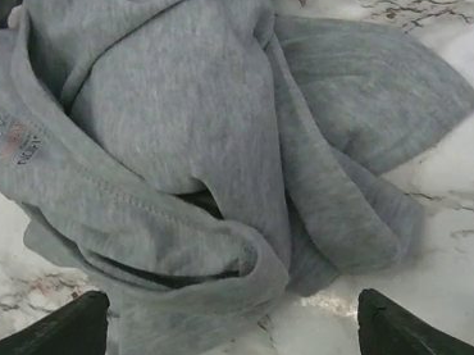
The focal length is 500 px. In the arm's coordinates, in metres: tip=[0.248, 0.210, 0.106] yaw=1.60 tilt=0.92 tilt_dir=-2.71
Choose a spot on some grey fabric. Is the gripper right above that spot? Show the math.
Grey fabric: at (149, 81)
Spot straight below the gripper: (279, 286)
Offset right in the image ≈ -0.045 m
Offset up in the image ≈ 0.074 m
Image right, in the arm's axes = (cos(yaw), sin(yaw)) = (cos(1.60), sin(1.60)) = (-0.029, 1.000)
Image up, in the arm's axes = (-sin(yaw), cos(yaw)) = (-1.000, -0.029)
Move = offset right × image right + offset up × image up = -0.045 × (-0.029, 1.000) + 0.074 × (-1.000, -0.029) = (-0.073, -0.047) m
New position = tip + move = (0.248, 0.210) + (-0.073, -0.047) = (0.175, 0.163) m
Length of the move = √((-0.073)² + (-0.047)²) = 0.087 m
Lined up (within 0.02 m)? 0.087 ≥ 0.02, so no
